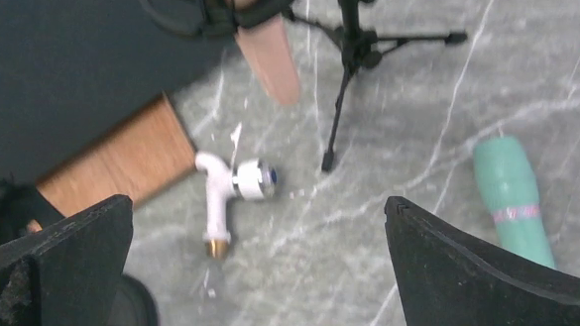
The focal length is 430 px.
(1) can you tell me if the tripod stand at (350, 33) is down or up from the teal microphone in the picture?
Solution: up
(2) Moving the gripper 20 centimeters ahead, are its fingertips carried past the teal microphone? Reply YES or NO.
Solution: YES
(3) To narrow the gripper's gap from the teal microphone, is a move to the left or to the right needed?
Solution: right
(4) Pretend the robot grabs the tripod stand at (350, 33) and brings it to the teal microphone. Does the gripper carry it left or right in the frame?
Solution: right
